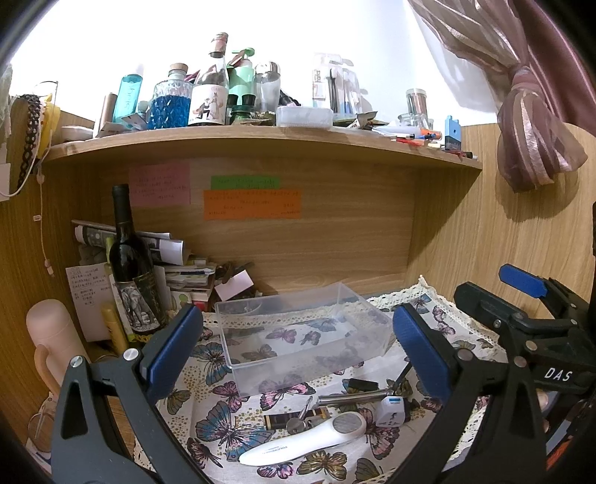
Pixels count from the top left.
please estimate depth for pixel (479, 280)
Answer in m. approx. 0.357 m
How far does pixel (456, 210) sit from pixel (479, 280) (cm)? approx. 16.1 cm
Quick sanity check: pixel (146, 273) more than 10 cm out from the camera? yep
